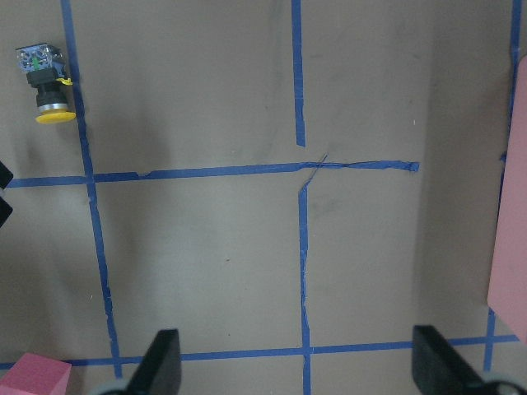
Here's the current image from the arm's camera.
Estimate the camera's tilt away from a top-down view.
12 deg
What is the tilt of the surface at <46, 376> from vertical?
0 deg
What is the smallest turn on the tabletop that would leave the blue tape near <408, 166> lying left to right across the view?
2 deg
